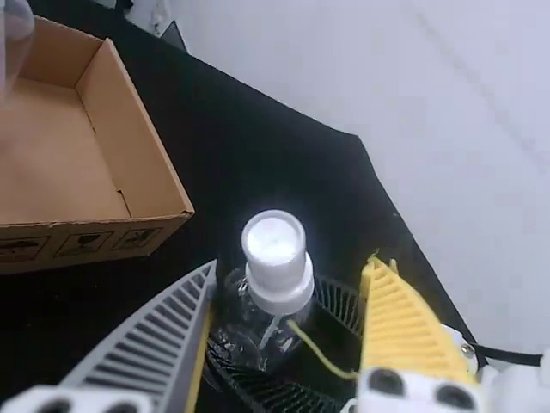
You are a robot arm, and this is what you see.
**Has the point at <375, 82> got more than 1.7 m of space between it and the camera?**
No

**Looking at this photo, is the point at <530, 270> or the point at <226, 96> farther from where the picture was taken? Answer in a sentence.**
The point at <530, 270> is the farther one.

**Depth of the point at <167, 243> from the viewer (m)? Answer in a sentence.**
The camera is 0.290 m from the point at <167, 243>.

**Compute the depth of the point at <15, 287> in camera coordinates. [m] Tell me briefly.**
0.202 m or so.

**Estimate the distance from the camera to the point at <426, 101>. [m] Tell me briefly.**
0.702 m, roughly.

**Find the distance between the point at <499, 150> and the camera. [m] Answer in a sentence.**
Its depth is about 0.633 m.

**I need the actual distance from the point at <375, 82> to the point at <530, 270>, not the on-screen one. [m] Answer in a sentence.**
The distance is about 0.425 m.

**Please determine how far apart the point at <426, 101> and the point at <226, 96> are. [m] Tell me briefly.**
0.397 m or so.

